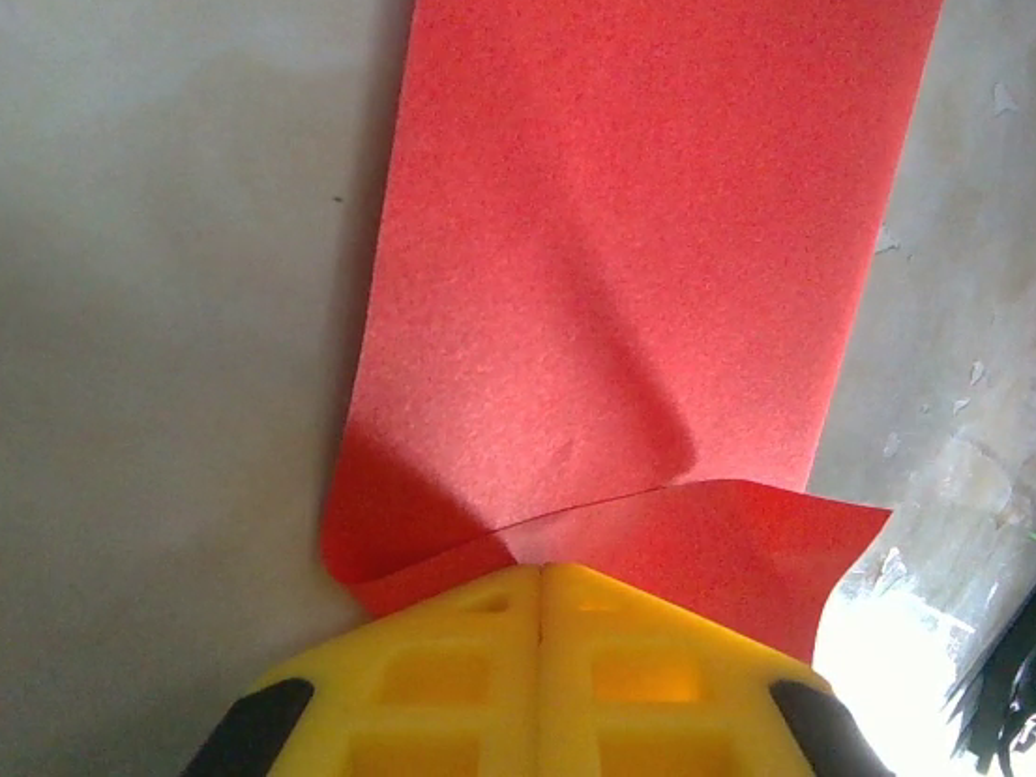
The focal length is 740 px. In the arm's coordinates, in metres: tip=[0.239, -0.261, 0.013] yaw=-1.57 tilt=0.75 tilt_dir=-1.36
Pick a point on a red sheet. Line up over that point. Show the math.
Red sheet: at (664, 73)
Where the gripper would land: (533, 598)
Error right in the picture ≈ 0.018 m
Error up in the picture ≈ 0.064 m
Picture right, in the arm's axes = (cos(yaw), sin(yaw)) = (cos(-1.57), sin(-1.57)) = (0.001, -1.000)
Picture up, in the arm's axes = (-sin(yaw), cos(yaw)) = (1.000, 0.001)
Move = error right × picture right + error up × picture up = 0.018 × (0.001, -1.000) + 0.064 × (1.000, 0.001) = (0.064, -0.018) m
Target = tip + move = (0.239, -0.261) + (0.064, -0.018) = (0.303, -0.279) m
Distance to move = √(0.064² + (-0.018)²) = 0.066 m
Lined up to begin with (within 0.02 m)? 0.066 ≥ 0.02, so no
